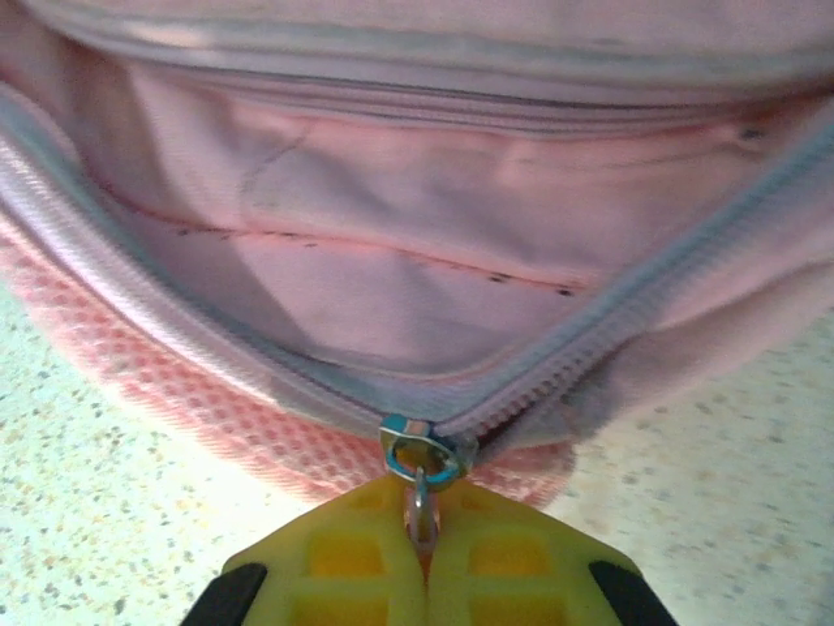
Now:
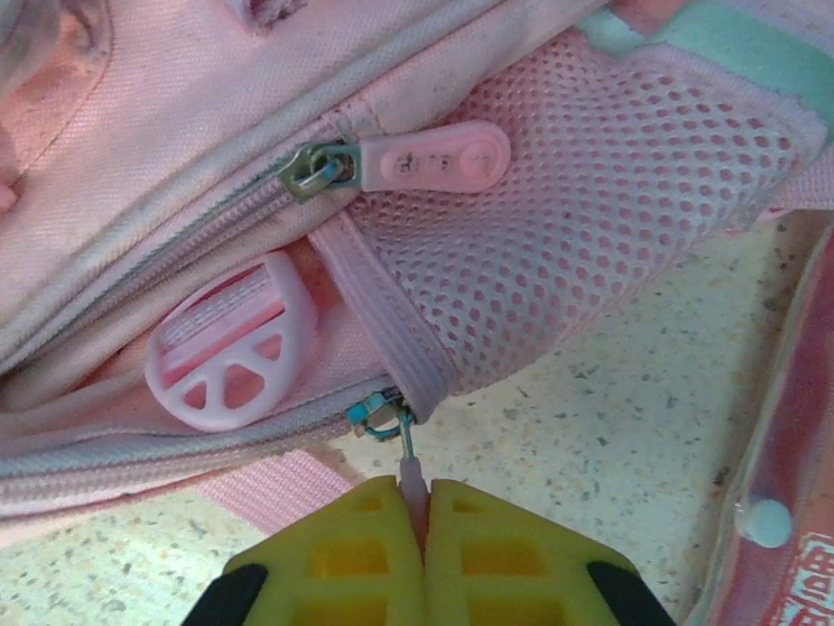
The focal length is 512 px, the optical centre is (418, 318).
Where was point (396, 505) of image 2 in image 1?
on the gripper
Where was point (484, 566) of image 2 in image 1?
on the gripper
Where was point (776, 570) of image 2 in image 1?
out of view
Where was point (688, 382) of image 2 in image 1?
out of view
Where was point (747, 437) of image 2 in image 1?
out of view
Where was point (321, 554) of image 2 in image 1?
on the gripper
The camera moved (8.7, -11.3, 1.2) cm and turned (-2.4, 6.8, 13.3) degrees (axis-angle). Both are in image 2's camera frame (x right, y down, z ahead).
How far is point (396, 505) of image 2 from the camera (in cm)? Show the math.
Same point in image 1: it moves with the camera, so can't triangulate
Depth ~ 8.0 cm
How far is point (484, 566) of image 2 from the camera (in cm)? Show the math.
Same point in image 1: it moves with the camera, so can't triangulate
Depth ~ 7.2 cm
